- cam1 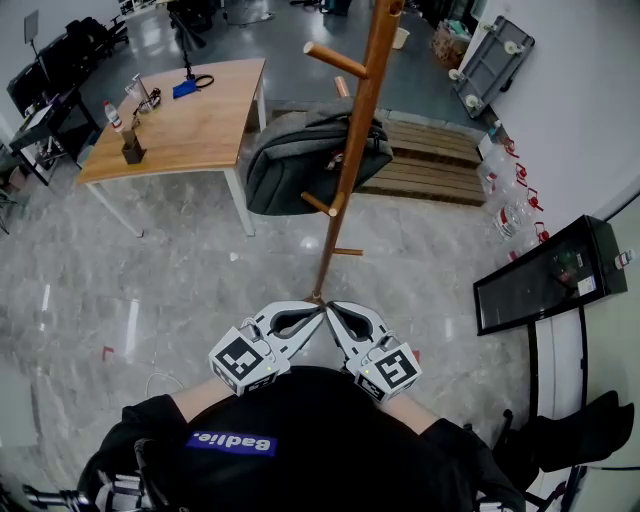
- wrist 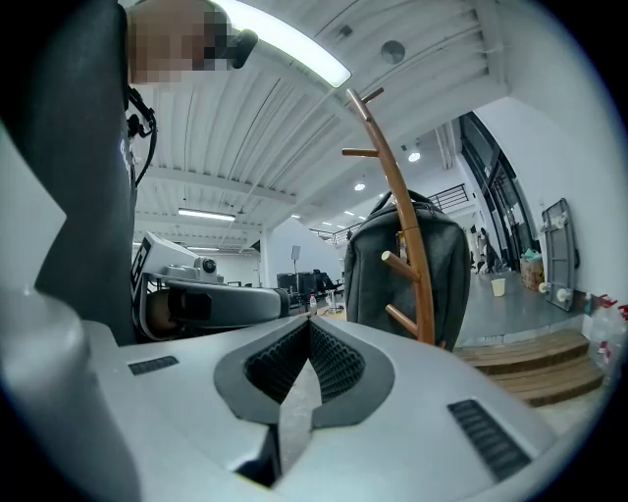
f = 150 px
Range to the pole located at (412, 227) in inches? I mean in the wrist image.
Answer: 9.5
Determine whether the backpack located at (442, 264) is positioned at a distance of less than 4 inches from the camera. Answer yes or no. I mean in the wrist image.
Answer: no
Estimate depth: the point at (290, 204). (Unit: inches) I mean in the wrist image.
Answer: 121.9
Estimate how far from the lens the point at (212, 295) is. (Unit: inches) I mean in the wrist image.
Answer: 3.7
